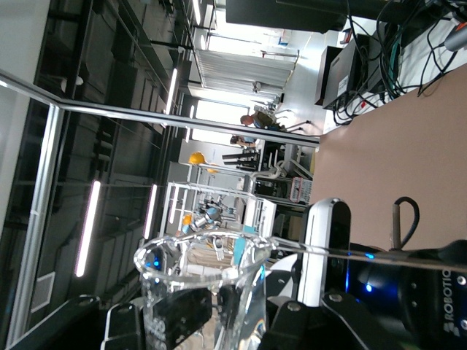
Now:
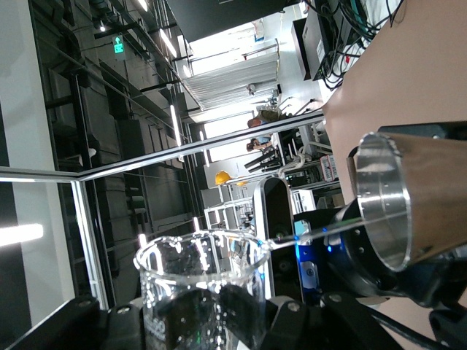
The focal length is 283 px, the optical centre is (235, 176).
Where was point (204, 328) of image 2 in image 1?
moved
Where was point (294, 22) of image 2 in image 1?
[328, 47]
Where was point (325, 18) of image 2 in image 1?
[359, 58]
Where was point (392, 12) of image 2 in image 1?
[423, 83]
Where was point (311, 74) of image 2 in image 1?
[324, 102]
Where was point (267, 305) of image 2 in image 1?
on the gripper
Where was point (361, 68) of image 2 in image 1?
[373, 118]
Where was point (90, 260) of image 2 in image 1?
[40, 190]
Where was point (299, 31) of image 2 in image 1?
[330, 58]
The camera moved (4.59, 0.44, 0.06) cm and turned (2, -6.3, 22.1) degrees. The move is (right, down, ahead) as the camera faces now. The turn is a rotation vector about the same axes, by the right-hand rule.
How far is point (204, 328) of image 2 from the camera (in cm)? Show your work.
In image 1: it moved, so can't triangulate
Depth ≈ 9.1 cm
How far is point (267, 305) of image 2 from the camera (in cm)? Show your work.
In image 1: it moves with the camera, so can't triangulate
Depth ≈ 11.3 cm
